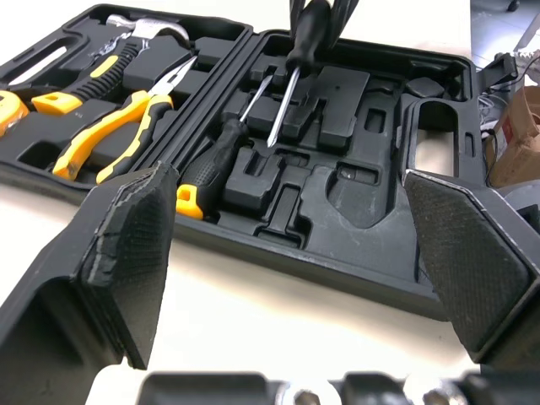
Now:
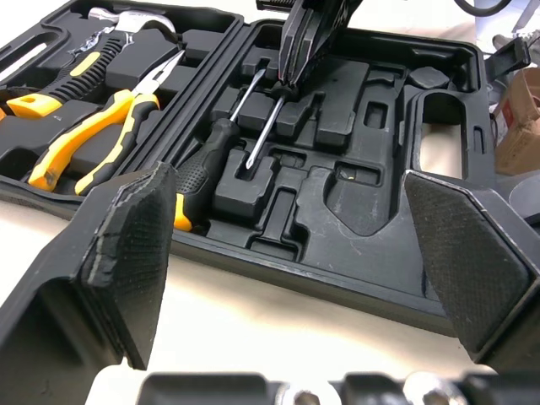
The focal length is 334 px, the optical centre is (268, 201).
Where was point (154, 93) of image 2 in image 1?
[169, 94]
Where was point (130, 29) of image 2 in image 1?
[146, 36]
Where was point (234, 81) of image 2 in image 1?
[243, 86]
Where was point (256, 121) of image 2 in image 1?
[264, 123]
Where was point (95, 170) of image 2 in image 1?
[115, 162]
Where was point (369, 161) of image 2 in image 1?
[368, 162]
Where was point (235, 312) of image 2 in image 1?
[242, 295]
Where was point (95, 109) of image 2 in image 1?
[114, 107]
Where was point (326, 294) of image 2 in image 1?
[327, 279]
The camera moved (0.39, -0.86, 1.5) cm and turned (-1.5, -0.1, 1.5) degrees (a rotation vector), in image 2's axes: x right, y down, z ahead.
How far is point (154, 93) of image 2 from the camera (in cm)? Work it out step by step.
In image 1: (169, 94)
Lens distortion: small
Without the rotation = (169, 94) rotated by (1.5, 0.1, -1.5) degrees = (166, 87)
Shift in x = 166 - 154 = 12 px
Pixels from centre = 166 - 268 = -102 px
Depth = (focal length · move right - pixels from centre · move ahead) / shift = (334 · 0.39 - (-102) · 1.5) / 12 = (130.26 - (-153)) / 12 = 283.26 / 12 = 23.6 cm
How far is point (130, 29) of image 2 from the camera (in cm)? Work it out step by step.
In image 1: (146, 36)
Lens distortion: small
Without the rotation = (146, 36) rotated by (1.5, 0.1, -1.5) degrees = (141, 28)
Shift in x = 141 - 130 = 11 px
Pixels from centre = 141 - 268 = -127 px
Depth = (focal length · move right - pixels from centre · move ahead) / shift = (334 · 0.39 - (-127) · 1.5) / 11 = (130.26 - (-190.5)) / 11 = 320.76 / 11 = 29.2 cm
